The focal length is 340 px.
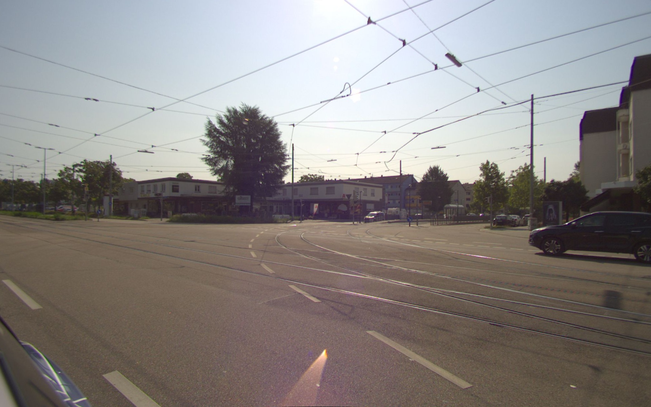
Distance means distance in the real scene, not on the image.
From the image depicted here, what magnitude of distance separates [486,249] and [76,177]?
73.6m

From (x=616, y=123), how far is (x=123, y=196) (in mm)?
81478

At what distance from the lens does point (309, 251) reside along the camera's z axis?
13125 mm

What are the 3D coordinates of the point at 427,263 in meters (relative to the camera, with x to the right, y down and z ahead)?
(3.26, 1.80, 10.34)

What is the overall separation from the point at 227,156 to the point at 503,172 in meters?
37.6

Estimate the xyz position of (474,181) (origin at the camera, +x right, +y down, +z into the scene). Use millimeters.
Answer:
(17169, -2229, 37673)

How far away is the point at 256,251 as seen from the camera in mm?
12999

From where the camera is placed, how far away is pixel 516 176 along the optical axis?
5196 centimetres

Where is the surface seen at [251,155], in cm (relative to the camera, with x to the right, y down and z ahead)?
(-1089, -711, 5316)

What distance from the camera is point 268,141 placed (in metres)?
56.8

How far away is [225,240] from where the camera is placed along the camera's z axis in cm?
1801

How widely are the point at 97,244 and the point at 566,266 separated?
17785 mm

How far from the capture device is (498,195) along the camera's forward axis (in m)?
37.3

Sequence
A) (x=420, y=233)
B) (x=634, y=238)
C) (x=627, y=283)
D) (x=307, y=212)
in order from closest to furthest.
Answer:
(x=627, y=283) < (x=634, y=238) < (x=420, y=233) < (x=307, y=212)

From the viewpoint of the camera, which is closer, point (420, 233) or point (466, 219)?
point (420, 233)

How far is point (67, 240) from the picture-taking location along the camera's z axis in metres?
16.8

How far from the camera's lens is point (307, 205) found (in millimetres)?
70219

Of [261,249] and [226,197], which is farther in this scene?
[226,197]

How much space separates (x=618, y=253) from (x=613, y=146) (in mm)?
32039

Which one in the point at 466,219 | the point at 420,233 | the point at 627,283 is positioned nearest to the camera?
the point at 627,283

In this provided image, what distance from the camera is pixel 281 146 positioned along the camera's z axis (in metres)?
57.9

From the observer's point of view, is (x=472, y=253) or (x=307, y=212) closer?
(x=472, y=253)

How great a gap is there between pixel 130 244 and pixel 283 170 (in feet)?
144
